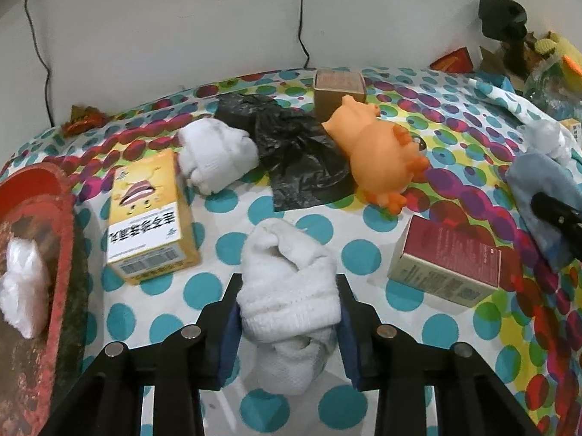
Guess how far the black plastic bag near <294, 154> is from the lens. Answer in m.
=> 0.179
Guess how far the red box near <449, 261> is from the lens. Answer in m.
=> 0.116
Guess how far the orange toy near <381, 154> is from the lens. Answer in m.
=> 0.146
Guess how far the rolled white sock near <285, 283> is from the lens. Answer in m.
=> 0.099
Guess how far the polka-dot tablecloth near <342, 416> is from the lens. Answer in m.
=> 0.100
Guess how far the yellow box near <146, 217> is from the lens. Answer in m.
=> 0.141
